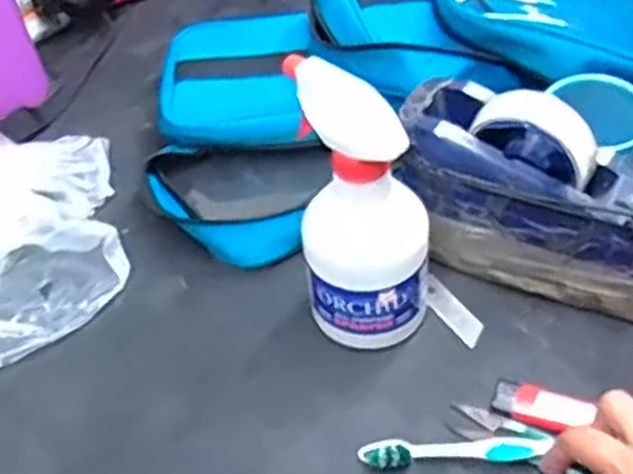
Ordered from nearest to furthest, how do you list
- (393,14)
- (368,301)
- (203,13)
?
1. (368,301)
2. (393,14)
3. (203,13)

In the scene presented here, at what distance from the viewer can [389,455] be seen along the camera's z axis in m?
0.48

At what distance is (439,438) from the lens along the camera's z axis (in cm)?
50.4

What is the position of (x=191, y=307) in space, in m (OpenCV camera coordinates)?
(-0.089, 0.050, 0.585)

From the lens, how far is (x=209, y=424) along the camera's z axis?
0.53 metres

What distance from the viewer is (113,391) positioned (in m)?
0.55

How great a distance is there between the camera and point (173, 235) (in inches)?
24.63

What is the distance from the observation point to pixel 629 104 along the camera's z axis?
23.40 inches

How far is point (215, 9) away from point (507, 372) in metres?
0.52

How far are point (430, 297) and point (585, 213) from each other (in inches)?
4.79

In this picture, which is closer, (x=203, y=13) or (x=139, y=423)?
(x=139, y=423)

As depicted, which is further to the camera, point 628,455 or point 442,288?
point 442,288

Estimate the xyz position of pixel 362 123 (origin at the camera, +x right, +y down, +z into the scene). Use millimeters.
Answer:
(25, -62, 445)

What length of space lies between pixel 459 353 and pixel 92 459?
0.799 feet

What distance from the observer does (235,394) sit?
54.0 cm

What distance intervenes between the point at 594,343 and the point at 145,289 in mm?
313

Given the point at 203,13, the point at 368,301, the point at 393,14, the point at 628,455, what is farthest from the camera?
the point at 203,13

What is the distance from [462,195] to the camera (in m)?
0.54

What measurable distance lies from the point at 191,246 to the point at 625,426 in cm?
33.0

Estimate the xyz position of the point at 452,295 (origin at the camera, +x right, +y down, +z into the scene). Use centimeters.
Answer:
(9.5, 4.1, 57.2)

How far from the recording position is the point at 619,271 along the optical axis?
51.9 cm

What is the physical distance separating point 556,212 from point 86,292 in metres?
0.33
